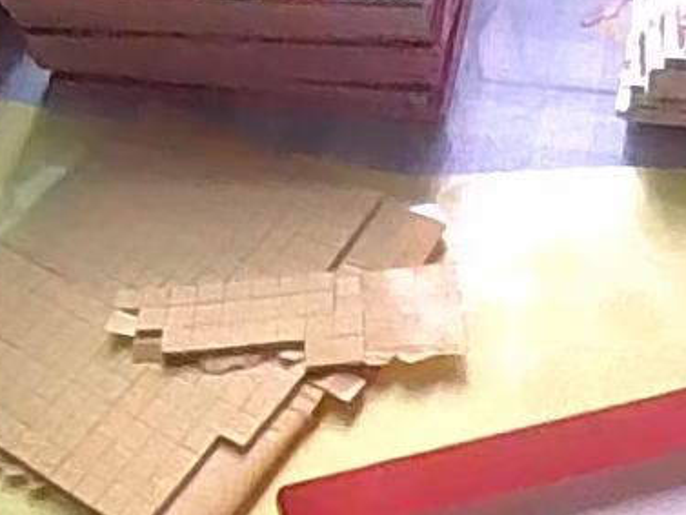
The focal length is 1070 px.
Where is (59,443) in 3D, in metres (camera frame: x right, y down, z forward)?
(-0.095, 0.063, 0.381)

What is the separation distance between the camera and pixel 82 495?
0.366 m

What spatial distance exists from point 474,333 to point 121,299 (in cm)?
13.2

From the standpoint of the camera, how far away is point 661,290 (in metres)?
0.385

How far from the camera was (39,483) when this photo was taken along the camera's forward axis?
37.6 cm

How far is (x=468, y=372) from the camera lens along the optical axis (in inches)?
14.74

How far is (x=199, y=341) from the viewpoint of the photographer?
0.390 meters

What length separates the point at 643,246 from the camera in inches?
15.64

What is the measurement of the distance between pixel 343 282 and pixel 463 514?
0.101m

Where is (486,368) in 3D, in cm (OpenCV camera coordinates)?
(5.1, 3.9, 37.5)

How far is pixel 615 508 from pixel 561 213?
120mm

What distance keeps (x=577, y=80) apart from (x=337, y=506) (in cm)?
21.8

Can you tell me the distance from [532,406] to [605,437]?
0.088 feet

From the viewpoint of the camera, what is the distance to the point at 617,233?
0.402 meters

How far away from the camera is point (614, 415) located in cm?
36.1

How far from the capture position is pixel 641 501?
13.40 inches

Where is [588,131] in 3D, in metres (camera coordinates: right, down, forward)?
(0.102, -0.052, 0.434)
